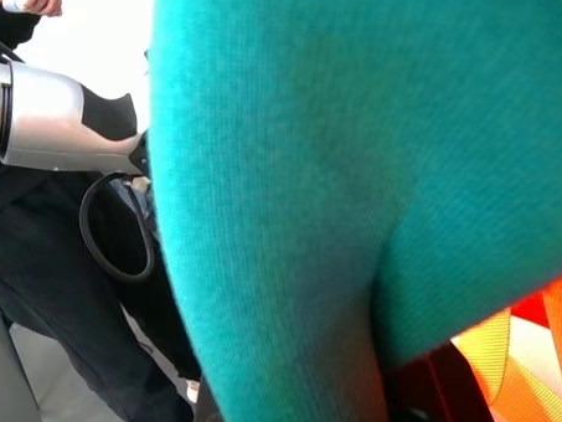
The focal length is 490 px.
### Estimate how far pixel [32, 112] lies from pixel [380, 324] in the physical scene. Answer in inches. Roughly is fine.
12 in.

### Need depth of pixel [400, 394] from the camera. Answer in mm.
63 mm.

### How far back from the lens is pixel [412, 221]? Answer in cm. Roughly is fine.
5 cm.

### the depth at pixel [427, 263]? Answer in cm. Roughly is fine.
5 cm.

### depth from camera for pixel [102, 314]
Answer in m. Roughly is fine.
0.82 m.

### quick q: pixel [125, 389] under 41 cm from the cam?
No.

